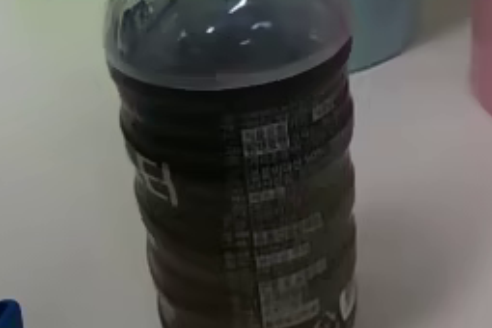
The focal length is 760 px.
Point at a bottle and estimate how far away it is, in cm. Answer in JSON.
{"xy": [240, 114], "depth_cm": 19.1}
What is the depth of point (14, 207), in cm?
33.8
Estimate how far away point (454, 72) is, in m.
0.426
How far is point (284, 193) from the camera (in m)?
0.207
